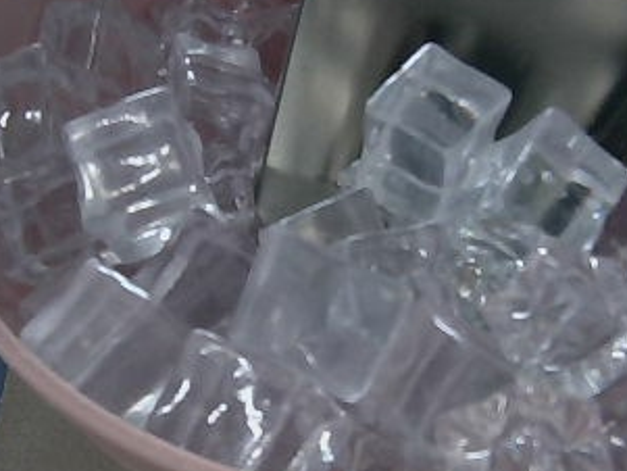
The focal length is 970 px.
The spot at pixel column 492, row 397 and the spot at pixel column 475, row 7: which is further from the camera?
The spot at pixel column 475, row 7 is deeper.

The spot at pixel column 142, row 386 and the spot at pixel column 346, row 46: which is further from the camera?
The spot at pixel column 346, row 46 is deeper.

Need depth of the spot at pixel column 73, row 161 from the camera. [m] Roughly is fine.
0.22 m from the camera.

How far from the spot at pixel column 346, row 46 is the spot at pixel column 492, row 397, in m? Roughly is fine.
Approximately 0.09 m.

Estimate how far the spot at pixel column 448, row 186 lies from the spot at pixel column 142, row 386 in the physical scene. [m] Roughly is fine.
It comes to 0.07 m.

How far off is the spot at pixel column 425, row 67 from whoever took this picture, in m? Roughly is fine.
About 0.21 m.

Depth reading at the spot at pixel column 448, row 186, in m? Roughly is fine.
Close to 0.20 m.

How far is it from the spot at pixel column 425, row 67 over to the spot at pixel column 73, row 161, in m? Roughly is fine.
About 0.08 m.

